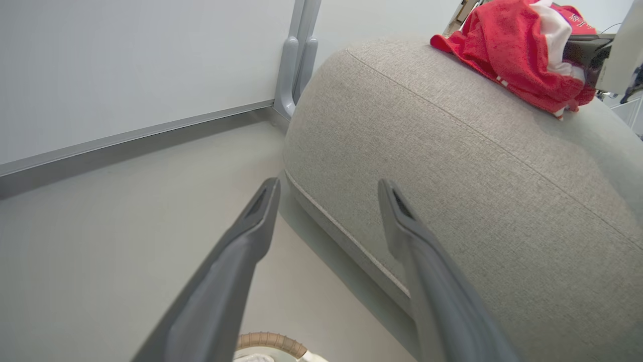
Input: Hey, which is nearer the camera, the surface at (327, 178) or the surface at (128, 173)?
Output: The surface at (327, 178) is closest.
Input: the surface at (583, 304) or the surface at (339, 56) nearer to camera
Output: Closer: the surface at (583, 304)
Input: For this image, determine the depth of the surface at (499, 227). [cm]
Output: Close to 22.8 cm.
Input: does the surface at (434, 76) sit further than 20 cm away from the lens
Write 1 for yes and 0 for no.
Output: 1
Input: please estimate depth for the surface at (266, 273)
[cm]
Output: Maybe 39.7 cm.
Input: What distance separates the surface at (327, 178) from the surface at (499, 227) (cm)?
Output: approx 20.2 cm
